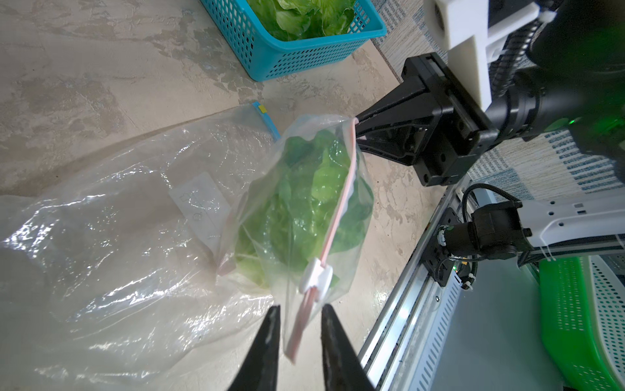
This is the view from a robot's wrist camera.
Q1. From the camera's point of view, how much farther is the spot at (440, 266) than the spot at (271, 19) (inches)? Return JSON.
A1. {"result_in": 4.4}

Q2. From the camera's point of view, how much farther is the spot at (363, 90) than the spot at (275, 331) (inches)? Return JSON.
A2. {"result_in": 18.2}

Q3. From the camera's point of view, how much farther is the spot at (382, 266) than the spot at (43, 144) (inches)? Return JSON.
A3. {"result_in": 6.6}

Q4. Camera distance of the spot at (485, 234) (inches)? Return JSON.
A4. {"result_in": 15.5}

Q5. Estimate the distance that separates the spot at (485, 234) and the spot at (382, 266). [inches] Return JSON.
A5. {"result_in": 7.6}

